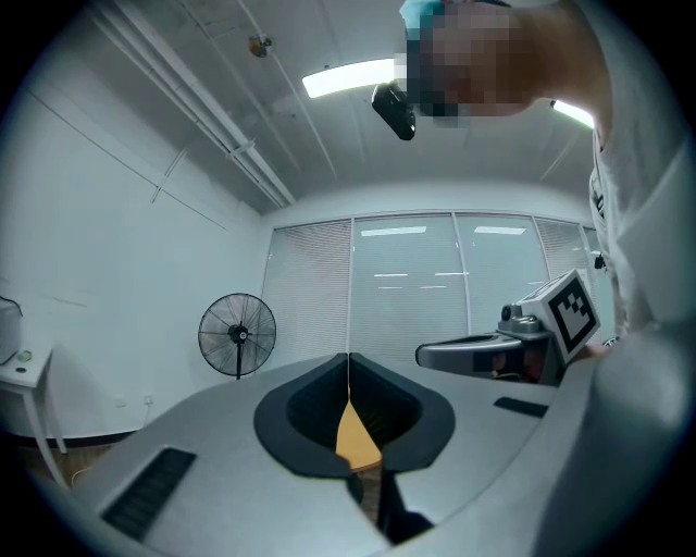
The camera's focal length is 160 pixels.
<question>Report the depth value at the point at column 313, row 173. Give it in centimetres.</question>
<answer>Roughly 229.5 centimetres from the viewpoint.</answer>
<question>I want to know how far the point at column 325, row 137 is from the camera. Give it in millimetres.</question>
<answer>The depth is 1944 millimetres.</answer>
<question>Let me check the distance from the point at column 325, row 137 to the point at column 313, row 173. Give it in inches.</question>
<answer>approx 22.4 inches</answer>
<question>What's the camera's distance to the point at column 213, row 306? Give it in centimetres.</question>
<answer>Around 130.1 centimetres.</answer>
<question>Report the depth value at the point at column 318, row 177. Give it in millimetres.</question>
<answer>2248 millimetres or so.</answer>
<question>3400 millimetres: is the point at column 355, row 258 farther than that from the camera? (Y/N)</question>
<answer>N</answer>
